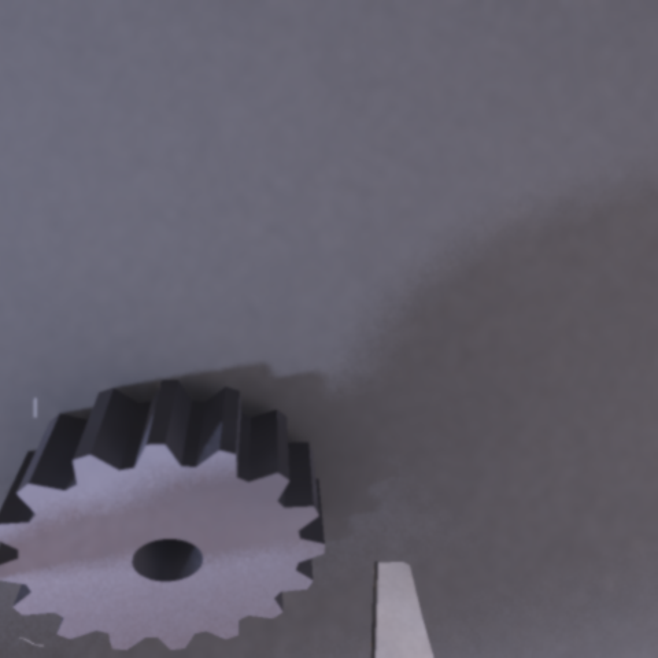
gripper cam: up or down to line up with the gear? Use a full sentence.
For the fingers to point right at the gear, the wrist-cam view says move up.
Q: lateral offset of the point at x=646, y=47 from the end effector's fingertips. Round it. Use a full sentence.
For the fingers to line up with the point at x=646, y=47, the hand should shift 0.09m to the right.
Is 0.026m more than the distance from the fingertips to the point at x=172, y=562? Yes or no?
Yes
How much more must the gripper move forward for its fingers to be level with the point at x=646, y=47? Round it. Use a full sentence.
In the gripper's forward direction, the gap from the tips to the point at x=646, y=47 measures 0.04m.
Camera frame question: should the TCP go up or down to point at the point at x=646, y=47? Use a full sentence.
For the jaws to point directly at the point at x=646, y=47, the camera frame direction is up.
